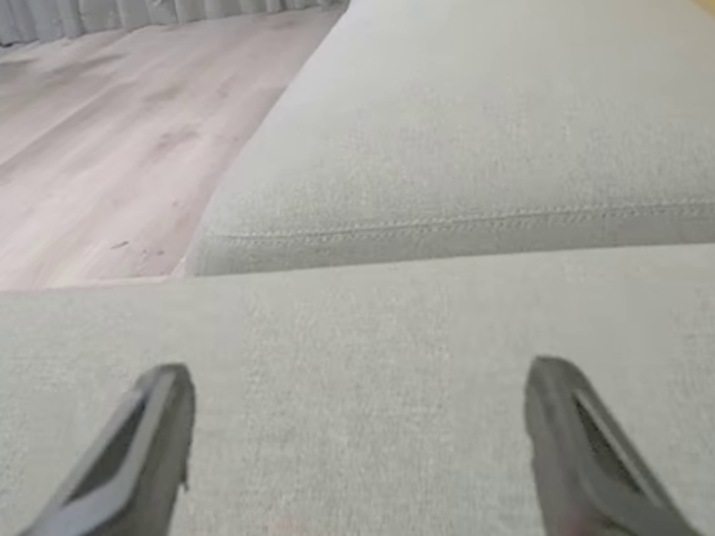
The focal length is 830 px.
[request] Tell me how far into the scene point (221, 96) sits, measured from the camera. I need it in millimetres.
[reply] Roughly 2437 millimetres from the viewpoint.
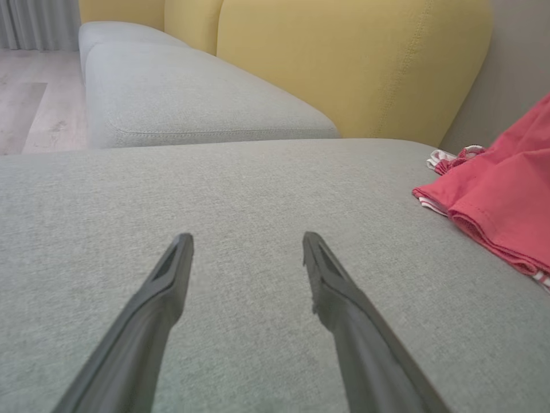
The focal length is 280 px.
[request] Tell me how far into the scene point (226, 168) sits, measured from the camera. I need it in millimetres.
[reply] Roughly 298 millimetres from the viewpoint.
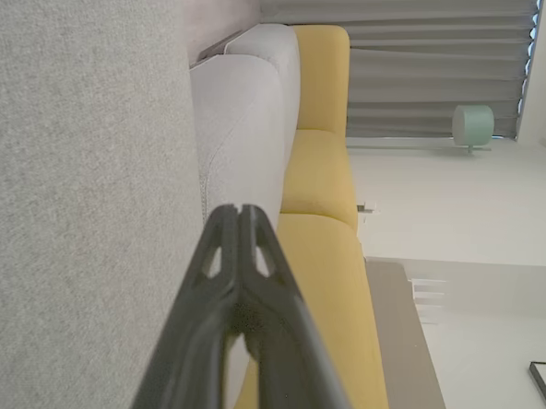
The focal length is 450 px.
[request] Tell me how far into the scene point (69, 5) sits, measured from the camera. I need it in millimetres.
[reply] Roughly 192 millimetres from the viewpoint.
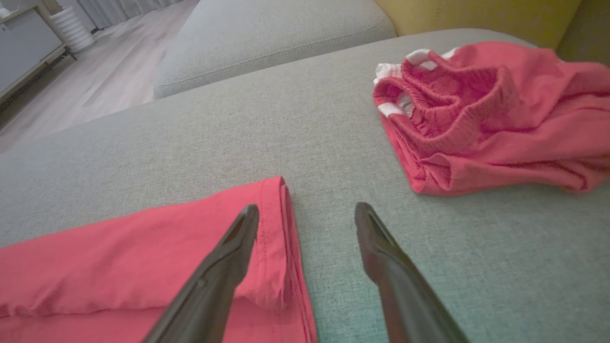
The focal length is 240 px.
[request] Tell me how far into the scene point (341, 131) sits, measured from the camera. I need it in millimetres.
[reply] Roughly 221 millimetres from the viewpoint.
